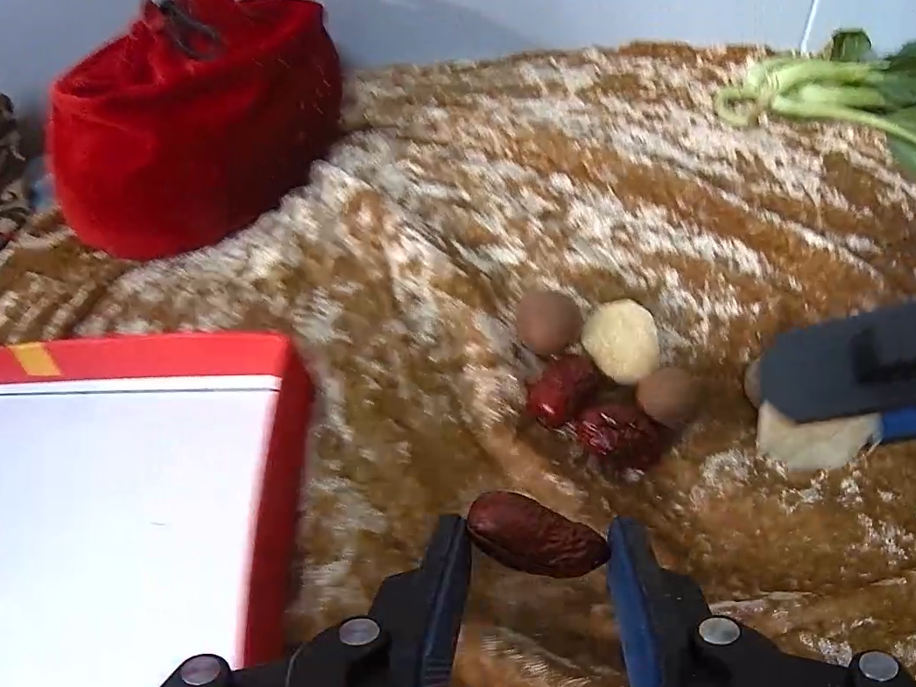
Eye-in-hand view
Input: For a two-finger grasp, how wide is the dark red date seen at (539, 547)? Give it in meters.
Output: 0.016 m
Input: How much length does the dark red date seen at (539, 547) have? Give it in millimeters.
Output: 31 mm
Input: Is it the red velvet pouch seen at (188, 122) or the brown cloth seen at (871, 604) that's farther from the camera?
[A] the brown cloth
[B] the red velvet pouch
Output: B
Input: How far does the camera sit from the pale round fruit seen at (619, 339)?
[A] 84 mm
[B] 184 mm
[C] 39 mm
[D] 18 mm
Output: B
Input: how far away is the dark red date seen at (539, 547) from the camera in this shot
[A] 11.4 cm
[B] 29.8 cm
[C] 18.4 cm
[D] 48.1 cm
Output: A
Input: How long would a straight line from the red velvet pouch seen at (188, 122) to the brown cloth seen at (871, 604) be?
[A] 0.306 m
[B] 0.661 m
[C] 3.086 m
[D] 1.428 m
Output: A
